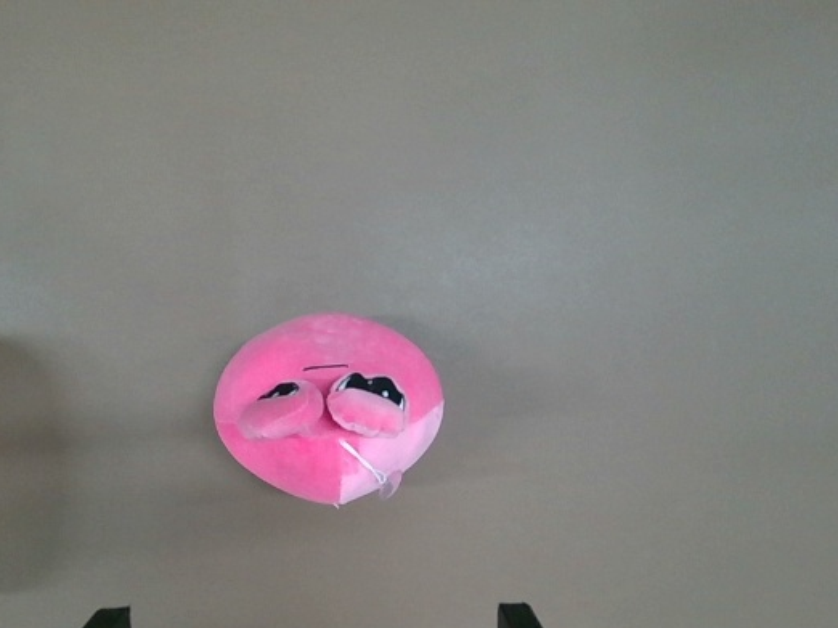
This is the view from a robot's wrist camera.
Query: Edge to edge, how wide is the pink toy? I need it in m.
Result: Edge to edge, the pink toy spans 0.171 metres.
